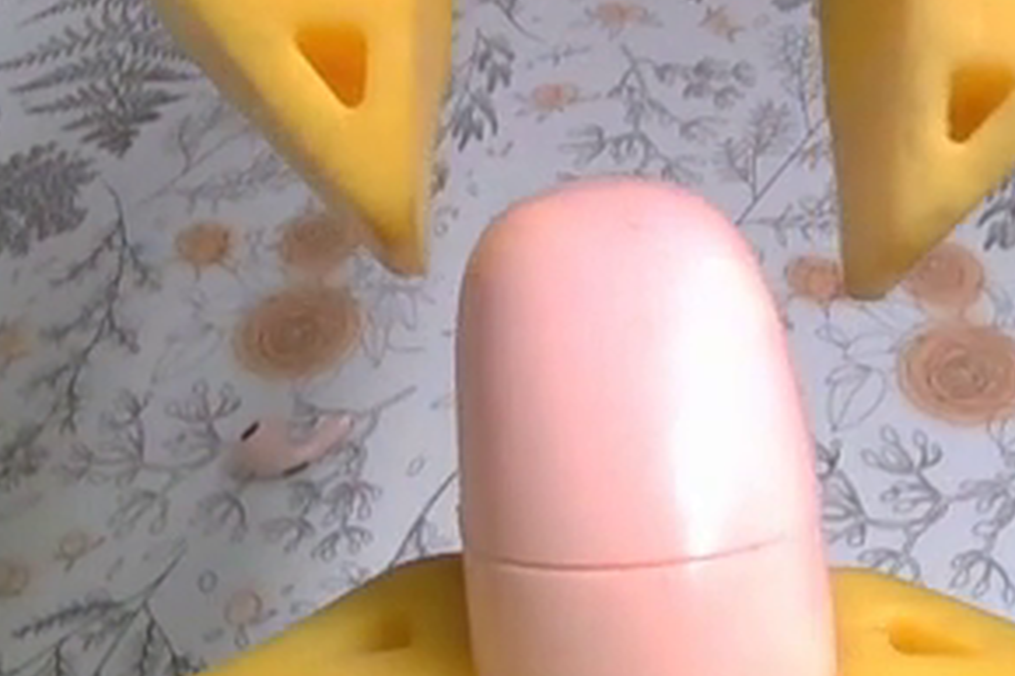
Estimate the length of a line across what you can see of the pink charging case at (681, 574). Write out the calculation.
Physical span: about 1.9 cm
Endpoints: (466, 596), (825, 560)
Apparent span = sqrt((825 - 466)^2 + (596 - 560)^2) = 361 px
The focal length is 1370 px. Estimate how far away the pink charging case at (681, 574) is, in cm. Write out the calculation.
Depth = focal length * physical span / apparent span = 1370 * 1.9 / 361 = 7.2 cm
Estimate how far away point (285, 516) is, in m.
0.370
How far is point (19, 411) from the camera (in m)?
0.402
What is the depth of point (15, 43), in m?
0.555
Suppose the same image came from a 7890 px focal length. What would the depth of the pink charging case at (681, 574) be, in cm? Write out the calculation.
Depth = focal length * physical span / apparent span = 7890 * 1.9 / 361 = 41.5 cm
